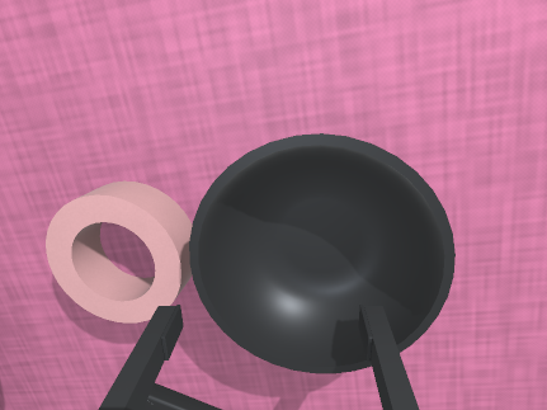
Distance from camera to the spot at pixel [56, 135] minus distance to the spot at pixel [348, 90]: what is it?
My estimate is 21 mm.
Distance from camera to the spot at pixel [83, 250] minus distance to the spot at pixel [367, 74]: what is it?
My estimate is 23 mm.
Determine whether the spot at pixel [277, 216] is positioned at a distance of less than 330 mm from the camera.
yes
